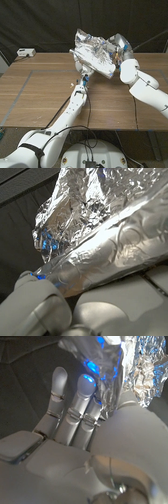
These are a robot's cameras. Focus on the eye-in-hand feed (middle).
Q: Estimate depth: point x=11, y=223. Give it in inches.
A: around 24.9 in
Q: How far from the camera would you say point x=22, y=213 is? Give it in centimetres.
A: around 64.5 cm
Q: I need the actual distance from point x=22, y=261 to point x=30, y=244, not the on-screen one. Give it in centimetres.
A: around 8.6 cm
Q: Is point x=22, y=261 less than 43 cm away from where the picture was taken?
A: nope
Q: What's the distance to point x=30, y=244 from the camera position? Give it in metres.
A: around 0.583 m
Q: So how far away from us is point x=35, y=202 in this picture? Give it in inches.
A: around 26.0 in
